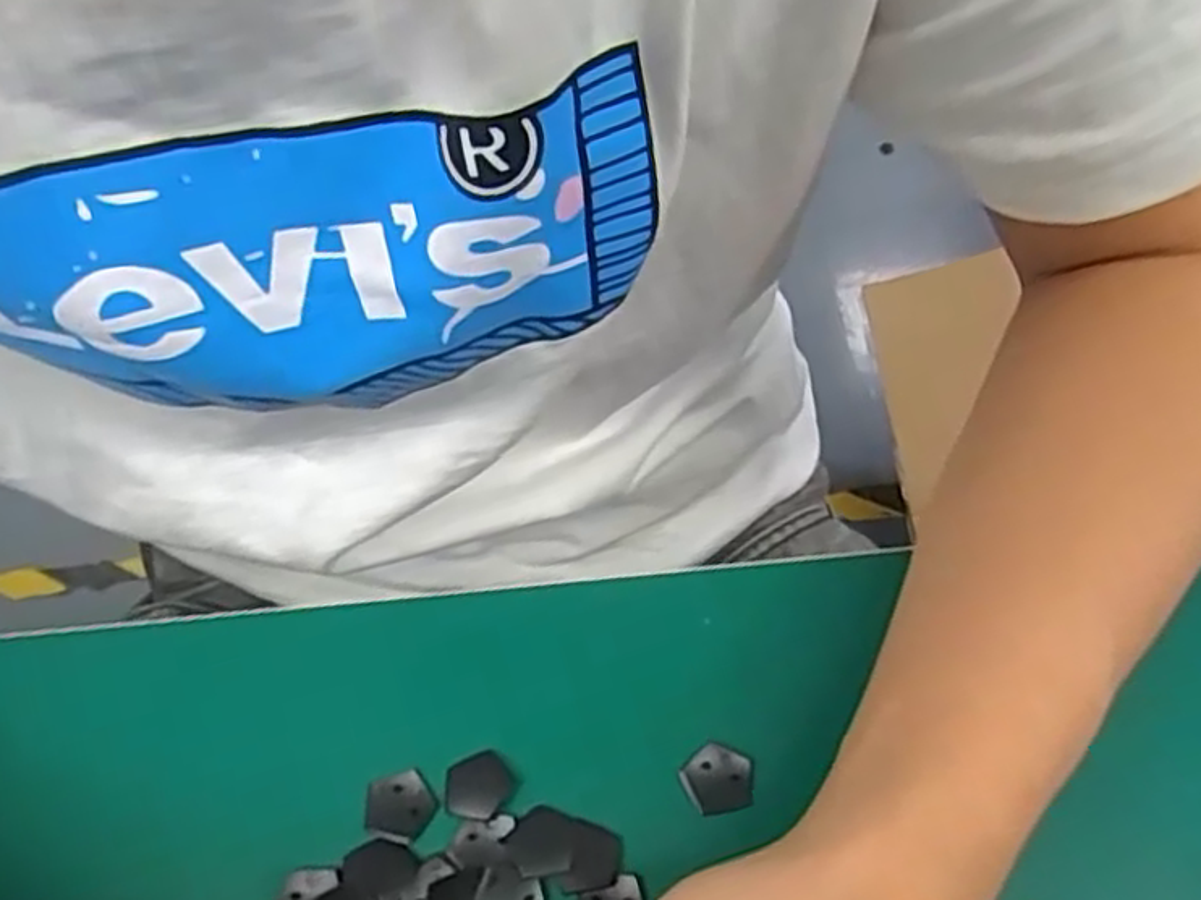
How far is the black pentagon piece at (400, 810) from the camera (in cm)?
28.2
